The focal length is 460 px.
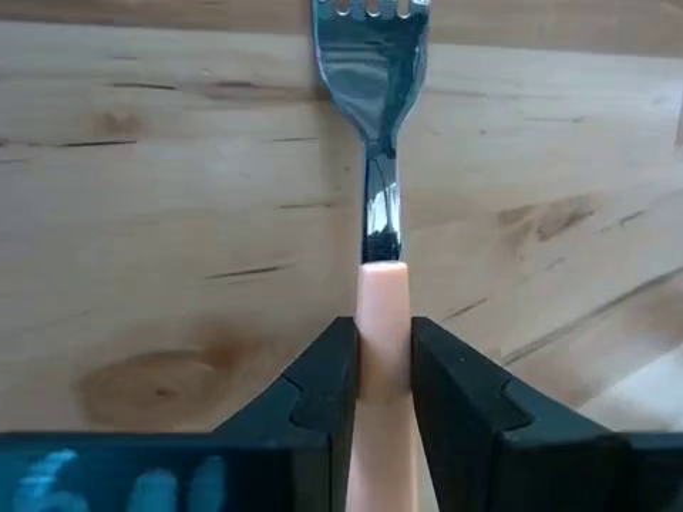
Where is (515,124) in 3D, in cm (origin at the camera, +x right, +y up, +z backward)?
(5.0, 3.7, -13.1)

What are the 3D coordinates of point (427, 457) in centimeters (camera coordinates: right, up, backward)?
(1.7, -3.9, -8.9)

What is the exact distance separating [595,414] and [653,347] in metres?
0.051

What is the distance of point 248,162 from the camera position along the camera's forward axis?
0.299 ft

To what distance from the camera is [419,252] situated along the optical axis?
0.121 meters

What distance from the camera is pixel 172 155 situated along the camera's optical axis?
3.28 inches

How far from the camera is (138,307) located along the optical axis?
0.086m

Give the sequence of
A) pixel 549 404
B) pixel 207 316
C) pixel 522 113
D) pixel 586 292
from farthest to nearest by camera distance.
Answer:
pixel 586 292 > pixel 522 113 > pixel 207 316 > pixel 549 404

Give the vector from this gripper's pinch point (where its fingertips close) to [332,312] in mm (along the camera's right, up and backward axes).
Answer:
(-13, 6, -1)

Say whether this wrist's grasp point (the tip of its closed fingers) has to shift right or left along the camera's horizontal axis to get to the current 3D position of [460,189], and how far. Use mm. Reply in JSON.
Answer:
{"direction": "right", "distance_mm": 21}

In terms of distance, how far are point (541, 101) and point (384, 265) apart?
0.078 metres

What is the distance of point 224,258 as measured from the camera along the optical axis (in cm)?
9.3

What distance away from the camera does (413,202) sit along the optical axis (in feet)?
0.383

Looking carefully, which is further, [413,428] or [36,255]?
[413,428]

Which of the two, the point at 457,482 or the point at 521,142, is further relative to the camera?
the point at 521,142

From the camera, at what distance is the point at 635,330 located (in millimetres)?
206

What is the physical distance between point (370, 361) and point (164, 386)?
0.042 metres

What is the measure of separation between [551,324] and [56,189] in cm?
15.6

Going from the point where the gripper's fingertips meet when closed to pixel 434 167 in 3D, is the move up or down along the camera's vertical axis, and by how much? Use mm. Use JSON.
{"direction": "up", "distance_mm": 43}

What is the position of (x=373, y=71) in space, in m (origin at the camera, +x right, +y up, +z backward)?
(0.006, 0.037, -0.092)

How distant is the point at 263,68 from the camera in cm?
8.9

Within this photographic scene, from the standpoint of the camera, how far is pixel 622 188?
17.1cm

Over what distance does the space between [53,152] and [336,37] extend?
56 millimetres

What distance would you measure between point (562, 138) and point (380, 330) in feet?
0.306

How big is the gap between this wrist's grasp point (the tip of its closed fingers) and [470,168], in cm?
5.2

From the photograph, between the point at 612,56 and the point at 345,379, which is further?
the point at 612,56

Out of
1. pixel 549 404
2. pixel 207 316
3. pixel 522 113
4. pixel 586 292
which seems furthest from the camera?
pixel 586 292
